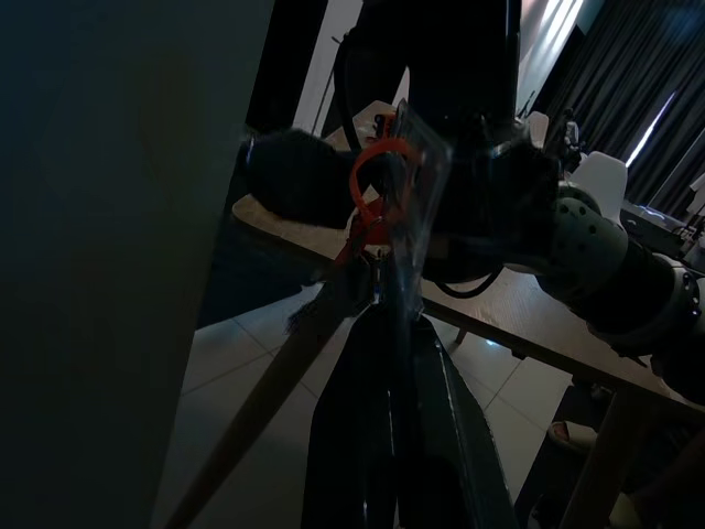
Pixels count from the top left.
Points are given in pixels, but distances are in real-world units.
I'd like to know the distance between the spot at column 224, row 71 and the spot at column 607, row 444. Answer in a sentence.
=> Taking depth into account, the spot at column 224, row 71 and the spot at column 607, row 444 are 21.4 in apart.
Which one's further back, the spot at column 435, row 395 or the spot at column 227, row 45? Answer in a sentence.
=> Of the two, the spot at column 435, row 395 and the spot at column 227, row 45, the farther is the spot at column 227, row 45.
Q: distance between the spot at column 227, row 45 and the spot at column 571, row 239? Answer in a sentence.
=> As the crow flies, the spot at column 227, row 45 to the spot at column 571, row 239 is 10.8 in.
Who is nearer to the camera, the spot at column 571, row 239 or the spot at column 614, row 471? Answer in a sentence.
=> Weighing the spot at column 571, row 239 against the spot at column 614, row 471 for camera distance, the nearer is the spot at column 571, row 239.
